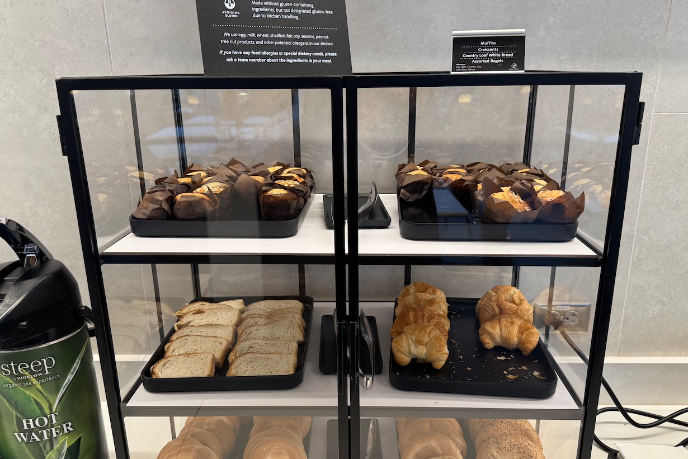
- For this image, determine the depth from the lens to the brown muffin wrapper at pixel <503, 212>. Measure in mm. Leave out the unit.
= 921
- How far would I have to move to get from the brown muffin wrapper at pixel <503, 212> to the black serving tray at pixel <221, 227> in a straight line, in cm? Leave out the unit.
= 37.9
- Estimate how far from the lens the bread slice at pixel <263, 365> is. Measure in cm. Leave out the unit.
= 102.6
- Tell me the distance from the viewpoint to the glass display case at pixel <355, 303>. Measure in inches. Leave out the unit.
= 37.6
